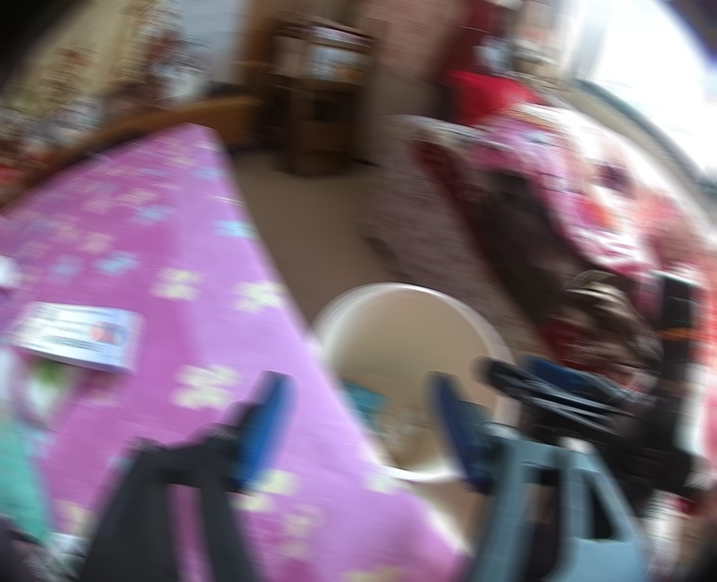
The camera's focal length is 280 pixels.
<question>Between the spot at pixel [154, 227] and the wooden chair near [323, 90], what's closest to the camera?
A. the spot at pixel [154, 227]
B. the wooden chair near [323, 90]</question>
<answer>A</answer>
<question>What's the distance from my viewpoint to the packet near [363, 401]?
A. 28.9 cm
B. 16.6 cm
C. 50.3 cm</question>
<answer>C</answer>
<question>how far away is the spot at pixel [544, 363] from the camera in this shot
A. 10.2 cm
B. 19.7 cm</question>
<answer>B</answer>
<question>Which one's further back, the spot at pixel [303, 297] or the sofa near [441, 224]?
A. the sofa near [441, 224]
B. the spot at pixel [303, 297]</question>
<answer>B</answer>
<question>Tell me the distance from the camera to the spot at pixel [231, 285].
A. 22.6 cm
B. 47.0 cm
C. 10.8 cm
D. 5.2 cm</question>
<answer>A</answer>
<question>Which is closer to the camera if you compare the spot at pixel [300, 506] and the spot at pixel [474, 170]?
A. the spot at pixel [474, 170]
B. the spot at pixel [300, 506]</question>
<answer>B</answer>
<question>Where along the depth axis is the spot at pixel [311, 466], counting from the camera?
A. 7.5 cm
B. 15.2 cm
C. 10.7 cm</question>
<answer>B</answer>
